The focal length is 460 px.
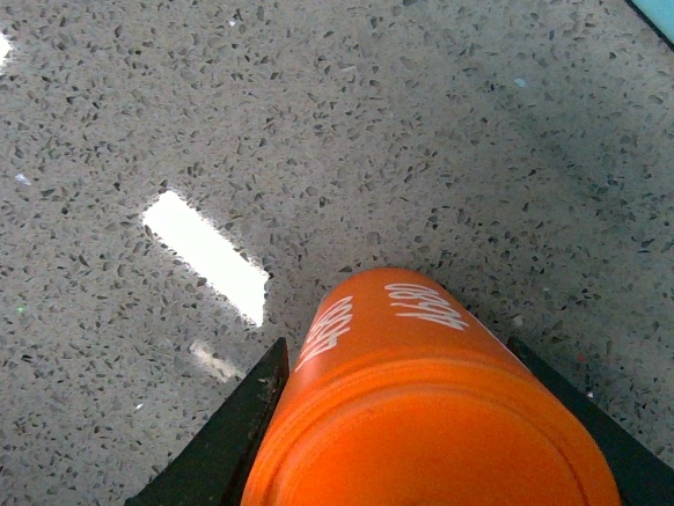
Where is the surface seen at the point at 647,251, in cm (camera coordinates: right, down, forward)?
(8.7, 0.0, 12.6)

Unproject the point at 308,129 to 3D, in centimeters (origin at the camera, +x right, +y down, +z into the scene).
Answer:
(-0.8, -3.4, 12.7)

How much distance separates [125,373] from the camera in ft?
0.444

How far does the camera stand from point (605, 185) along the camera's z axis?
124 mm

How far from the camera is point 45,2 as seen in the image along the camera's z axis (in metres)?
0.127

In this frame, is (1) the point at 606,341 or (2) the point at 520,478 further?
(1) the point at 606,341

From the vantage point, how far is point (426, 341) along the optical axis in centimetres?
6.5

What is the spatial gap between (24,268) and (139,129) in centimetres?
5.2

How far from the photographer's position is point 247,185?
0.422 feet

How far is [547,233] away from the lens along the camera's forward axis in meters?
0.126

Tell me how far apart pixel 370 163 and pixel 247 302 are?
0.052 m

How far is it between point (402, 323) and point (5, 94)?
5.11 inches

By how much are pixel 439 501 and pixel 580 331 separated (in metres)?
0.093

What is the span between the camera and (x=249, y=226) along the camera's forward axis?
0.426 feet

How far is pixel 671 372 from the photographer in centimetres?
12.9

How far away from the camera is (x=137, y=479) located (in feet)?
0.451

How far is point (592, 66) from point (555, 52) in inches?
0.42

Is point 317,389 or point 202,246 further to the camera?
point 202,246

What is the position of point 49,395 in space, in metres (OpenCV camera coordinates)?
(-0.085, 0.042, 0.137)

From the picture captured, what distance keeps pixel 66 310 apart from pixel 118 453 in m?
0.045

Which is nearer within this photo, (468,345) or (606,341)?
(468,345)
